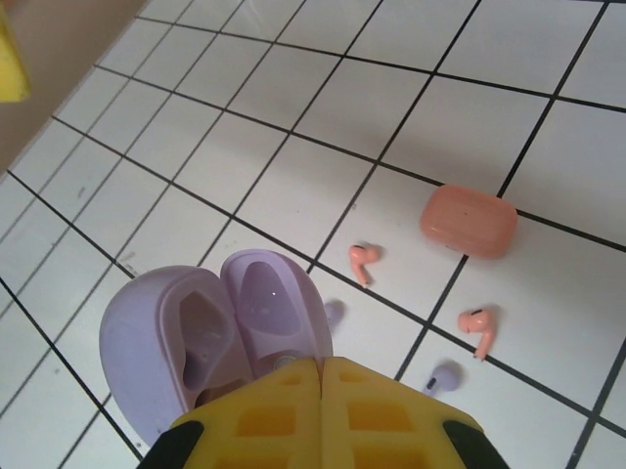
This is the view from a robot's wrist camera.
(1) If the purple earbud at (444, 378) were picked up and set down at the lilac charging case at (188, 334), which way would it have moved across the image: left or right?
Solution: Left
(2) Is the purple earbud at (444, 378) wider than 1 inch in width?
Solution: No
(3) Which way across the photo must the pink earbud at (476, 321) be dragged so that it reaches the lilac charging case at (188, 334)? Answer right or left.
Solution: Left
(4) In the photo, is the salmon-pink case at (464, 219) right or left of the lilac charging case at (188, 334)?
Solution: Right
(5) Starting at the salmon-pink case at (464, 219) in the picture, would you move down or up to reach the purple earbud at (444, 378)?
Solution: Down
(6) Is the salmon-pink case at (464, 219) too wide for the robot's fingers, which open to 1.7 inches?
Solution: Yes
